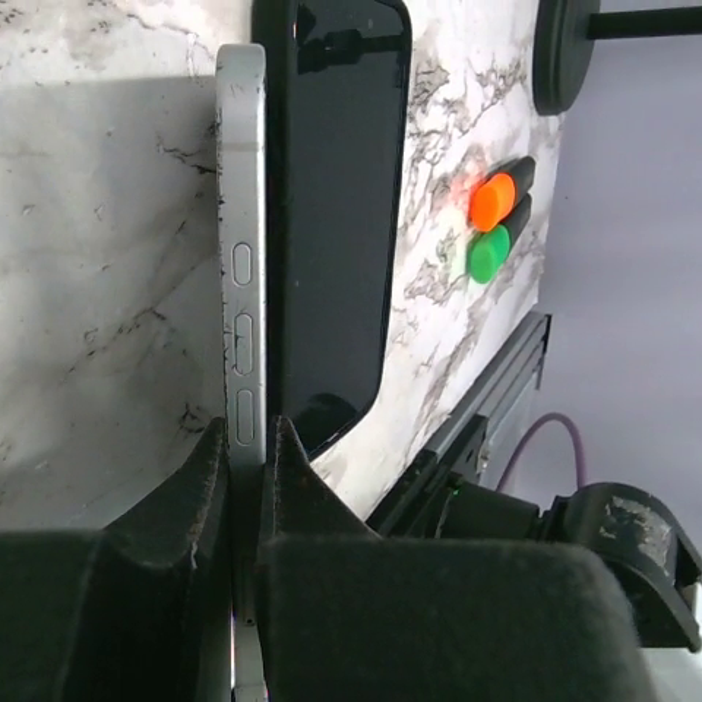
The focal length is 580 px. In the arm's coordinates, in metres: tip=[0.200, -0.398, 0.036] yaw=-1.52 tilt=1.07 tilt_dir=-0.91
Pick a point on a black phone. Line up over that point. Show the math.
Black phone: at (338, 54)
Going straight down, the gripper lands at: (189, 410)
Gap right in the image ≈ 0.054 m
Gap up in the image ≈ 0.094 m
Image right, in the arm's axes = (cos(yaw), sin(yaw)) = (cos(-1.52), sin(-1.52)) = (0.051, -0.999)
Image up, in the arm's axes = (-sin(yaw), cos(yaw)) = (0.999, 0.051)
Move = gap right × image right + gap up × image up = 0.054 × (0.051, -0.999) + 0.094 × (0.999, 0.051) = (0.097, -0.049) m
Goal = tip + move = (0.200, -0.398) + (0.097, -0.049) = (0.297, -0.447) m
Distance to move = √(0.097² + (-0.049)²) = 0.109 m
Lined up to begin with (within 0.02 m)? 0.109 ≥ 0.02, so no
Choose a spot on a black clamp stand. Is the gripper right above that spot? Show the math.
Black clamp stand: at (569, 28)
Going straight down, the gripper lands at: (189, 410)
Gap right in the image ≈ 0.342 m
Gap up in the image ≈ 0.144 m
Image right, in the arm's axes = (cos(yaw), sin(yaw)) = (cos(-1.52), sin(-1.52)) = (0.051, -0.999)
Image up, in the arm's axes = (-sin(yaw), cos(yaw)) = (0.999, 0.051)
Move = gap right × image right + gap up × image up = 0.342 × (0.051, -0.999) + 0.144 × (0.999, 0.051) = (0.161, -0.334) m
Goal = tip + move = (0.200, -0.398) + (0.161, -0.334) = (0.361, -0.732) m
Distance to move = √(0.161² + (-0.334)²) = 0.371 m
Lined up (within 0.02 m)? 0.371 ≥ 0.02, so no
